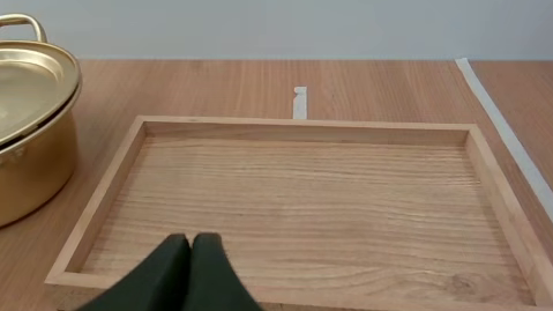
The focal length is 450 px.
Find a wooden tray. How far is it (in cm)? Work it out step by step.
Location: (387, 231)
Opposite edges: (87, 203), (538, 241)
Size in pixels = √((538 − 87)² + (241 − 203)²) = 453 px
Physical size ≈ 25.9 cm
Distance from the camera = focal length × physical size / size in pixels = 450 × 25.9 / 453 = 25.7 cm
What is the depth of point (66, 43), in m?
0.497
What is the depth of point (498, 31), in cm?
43.4
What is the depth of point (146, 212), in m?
0.292
